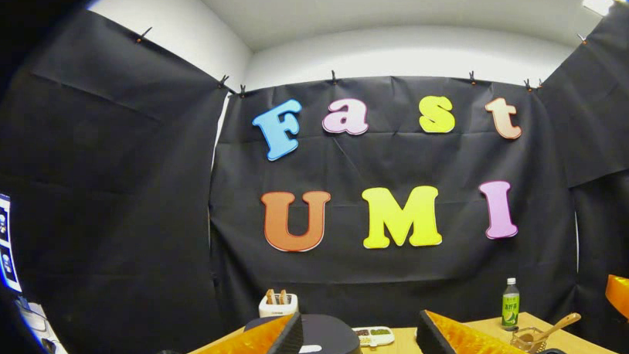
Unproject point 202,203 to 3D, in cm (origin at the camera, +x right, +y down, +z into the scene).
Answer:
(-53.8, 12.2, 107.8)

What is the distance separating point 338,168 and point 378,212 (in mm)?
285

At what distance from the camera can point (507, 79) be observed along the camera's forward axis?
1005mm

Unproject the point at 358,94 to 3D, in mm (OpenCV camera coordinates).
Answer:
(211, -493, 1213)

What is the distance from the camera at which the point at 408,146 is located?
3.462 feet

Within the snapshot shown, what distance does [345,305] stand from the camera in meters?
0.858

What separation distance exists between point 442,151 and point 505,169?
0.319m

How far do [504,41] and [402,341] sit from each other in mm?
2227

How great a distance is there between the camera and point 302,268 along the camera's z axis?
3.100 ft

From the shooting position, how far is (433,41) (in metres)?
1.441

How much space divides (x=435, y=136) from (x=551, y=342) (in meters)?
1.055

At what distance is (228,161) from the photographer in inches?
47.28

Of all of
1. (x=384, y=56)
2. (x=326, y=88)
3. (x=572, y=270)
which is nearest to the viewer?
(x=572, y=270)

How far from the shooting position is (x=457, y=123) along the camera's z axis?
40.74 inches

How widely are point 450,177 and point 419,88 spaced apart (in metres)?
0.586

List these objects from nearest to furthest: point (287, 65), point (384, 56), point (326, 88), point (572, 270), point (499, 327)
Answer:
1. point (499, 327)
2. point (572, 270)
3. point (326, 88)
4. point (384, 56)
5. point (287, 65)

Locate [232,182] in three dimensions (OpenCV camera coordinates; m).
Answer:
(-0.397, 0.022, 1.152)

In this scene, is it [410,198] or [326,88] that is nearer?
[410,198]

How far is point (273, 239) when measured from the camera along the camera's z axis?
1012 mm

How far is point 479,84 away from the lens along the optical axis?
1.061 m

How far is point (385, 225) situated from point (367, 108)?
65.2 centimetres

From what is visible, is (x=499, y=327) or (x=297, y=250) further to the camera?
(x=297, y=250)

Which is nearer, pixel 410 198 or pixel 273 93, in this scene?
pixel 410 198
